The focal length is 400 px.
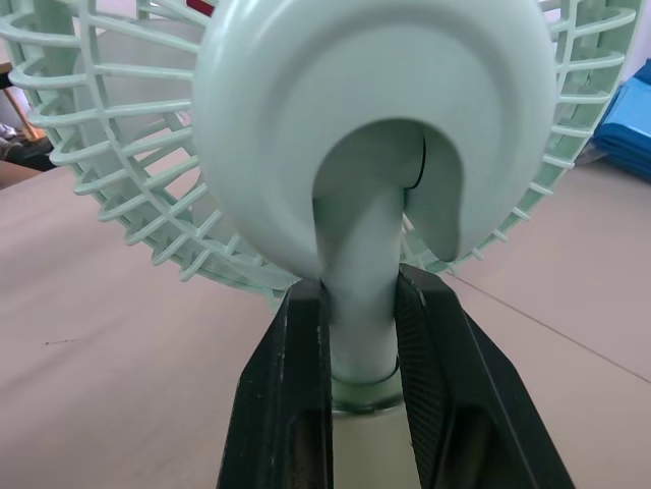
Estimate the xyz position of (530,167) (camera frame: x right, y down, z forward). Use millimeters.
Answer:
(32, -12, 62)

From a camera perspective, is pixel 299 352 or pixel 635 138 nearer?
pixel 299 352

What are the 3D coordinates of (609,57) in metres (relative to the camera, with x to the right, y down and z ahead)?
(0.064, -0.042, 0.088)

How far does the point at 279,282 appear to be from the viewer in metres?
0.10

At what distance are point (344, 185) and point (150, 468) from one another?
0.674 ft

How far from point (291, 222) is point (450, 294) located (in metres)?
0.03

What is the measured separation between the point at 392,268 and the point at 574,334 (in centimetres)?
20.2

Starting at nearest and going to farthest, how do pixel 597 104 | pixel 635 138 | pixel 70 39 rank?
1. pixel 70 39
2. pixel 597 104
3. pixel 635 138

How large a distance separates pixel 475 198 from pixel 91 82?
74 millimetres

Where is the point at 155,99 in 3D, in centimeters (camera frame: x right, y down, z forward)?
(-3.7, -3.2, 8.7)

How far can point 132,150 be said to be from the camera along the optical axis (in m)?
0.08

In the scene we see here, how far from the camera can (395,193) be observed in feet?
0.23

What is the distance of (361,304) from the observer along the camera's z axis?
0.09 meters

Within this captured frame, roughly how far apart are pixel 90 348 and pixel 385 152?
0.916 ft

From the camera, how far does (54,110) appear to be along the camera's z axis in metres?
0.08

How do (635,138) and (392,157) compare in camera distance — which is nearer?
(392,157)

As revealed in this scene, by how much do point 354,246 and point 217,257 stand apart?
0.04m

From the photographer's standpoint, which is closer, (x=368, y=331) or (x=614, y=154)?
(x=368, y=331)

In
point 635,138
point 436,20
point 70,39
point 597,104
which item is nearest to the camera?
point 436,20

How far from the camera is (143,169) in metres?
0.09

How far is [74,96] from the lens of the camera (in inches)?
3.16

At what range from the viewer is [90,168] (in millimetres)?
84

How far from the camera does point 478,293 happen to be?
263mm
